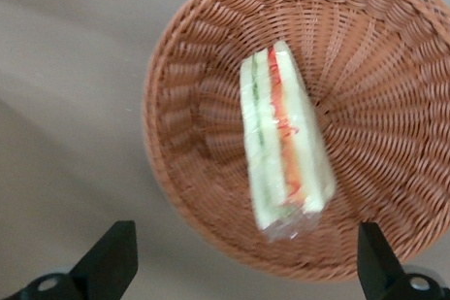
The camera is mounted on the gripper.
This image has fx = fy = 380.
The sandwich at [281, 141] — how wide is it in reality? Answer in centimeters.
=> 5.9 centimeters
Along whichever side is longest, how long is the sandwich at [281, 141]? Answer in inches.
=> 6.0 inches
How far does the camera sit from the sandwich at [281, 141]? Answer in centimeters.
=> 27.7 centimeters
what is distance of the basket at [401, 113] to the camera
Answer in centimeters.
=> 34.0 centimeters
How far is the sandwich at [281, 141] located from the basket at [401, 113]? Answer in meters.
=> 0.128 meters
